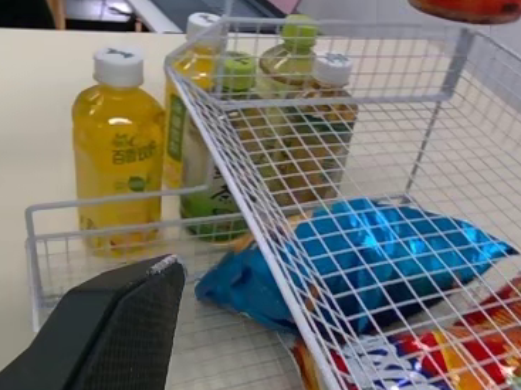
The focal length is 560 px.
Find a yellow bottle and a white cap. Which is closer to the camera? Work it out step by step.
Yellow bottle: pixel (118, 119), depth ≈ 35.3 cm
White cap: pixel (332, 68), depth ≈ 40.6 cm
Depths: 35.3 < 40.6
Answer: yellow bottle
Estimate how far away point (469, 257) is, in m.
0.348
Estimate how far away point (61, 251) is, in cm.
40.2
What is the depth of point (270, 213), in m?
0.247
